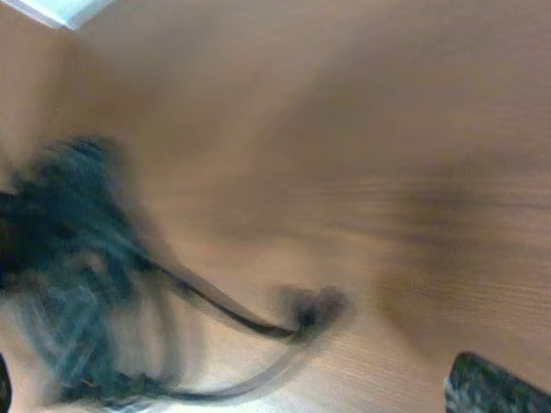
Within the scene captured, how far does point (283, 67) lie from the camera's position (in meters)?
0.37

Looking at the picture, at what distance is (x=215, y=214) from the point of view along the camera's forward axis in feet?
1.23

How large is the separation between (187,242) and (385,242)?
0.19m

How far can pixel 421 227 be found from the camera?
0.836 feet

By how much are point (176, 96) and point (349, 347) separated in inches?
13.06

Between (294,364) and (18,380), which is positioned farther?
(18,380)

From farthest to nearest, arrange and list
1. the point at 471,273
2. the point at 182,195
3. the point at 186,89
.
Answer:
1. the point at 186,89
2. the point at 182,195
3. the point at 471,273

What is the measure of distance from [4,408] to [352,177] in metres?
0.24

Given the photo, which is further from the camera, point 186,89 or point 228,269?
point 186,89

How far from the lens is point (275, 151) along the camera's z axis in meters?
0.35

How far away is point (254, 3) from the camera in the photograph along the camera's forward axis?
16.94 inches

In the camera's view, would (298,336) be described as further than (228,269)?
No

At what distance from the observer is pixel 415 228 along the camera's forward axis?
25.7 centimetres

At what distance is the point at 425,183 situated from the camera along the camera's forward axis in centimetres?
26.2

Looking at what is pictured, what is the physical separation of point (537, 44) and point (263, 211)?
19.3 cm

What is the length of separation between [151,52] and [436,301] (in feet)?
1.52

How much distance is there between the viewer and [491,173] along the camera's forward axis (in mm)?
240

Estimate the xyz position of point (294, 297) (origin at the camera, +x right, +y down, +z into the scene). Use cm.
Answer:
(1.2, 6.0, 29.5)

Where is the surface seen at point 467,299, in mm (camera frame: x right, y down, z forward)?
(94, 46, 228)

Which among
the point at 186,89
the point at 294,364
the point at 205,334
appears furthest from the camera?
the point at 186,89

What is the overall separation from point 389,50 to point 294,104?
0.08m

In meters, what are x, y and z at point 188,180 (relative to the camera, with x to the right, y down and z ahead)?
(-0.082, -0.024, 0.415)

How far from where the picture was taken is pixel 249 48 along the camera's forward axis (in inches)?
16.27
